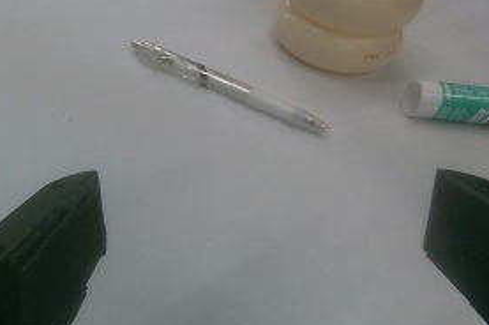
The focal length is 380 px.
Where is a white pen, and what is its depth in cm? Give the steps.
Pixel: (154, 53)
Edge pixels: (133, 47), (326, 129)
Size in the image = √((326 - 133)² + (129 - 47)²) = 210 px
Real size ≈ 14.7 cm
Distance = focal length × real size / size in the image = 380 × 14.7 / 210 = 26.6 cm
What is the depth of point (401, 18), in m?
0.258
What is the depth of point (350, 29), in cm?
26.0
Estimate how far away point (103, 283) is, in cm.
15.6
